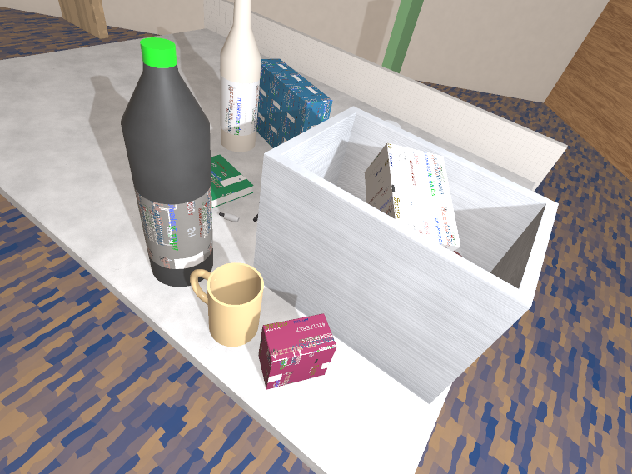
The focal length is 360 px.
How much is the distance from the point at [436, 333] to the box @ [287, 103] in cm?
approx. 52.3 centimeters

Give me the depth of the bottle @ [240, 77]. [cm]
approx. 66.9 centimeters

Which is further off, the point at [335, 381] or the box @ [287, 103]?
the box @ [287, 103]

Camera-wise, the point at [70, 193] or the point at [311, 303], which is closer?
the point at [311, 303]

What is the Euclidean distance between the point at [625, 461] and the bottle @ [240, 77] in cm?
approx. 164.2 centimeters

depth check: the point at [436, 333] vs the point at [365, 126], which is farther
the point at [365, 126]

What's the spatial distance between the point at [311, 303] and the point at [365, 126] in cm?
approx. 26.5 centimeters

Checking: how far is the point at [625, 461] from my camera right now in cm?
approx. 118.5 centimeters

